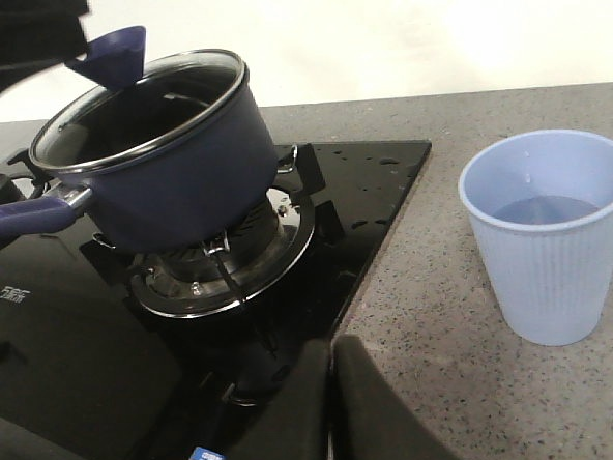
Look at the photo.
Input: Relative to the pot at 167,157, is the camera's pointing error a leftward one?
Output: no
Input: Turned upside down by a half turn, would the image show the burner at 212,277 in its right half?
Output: yes
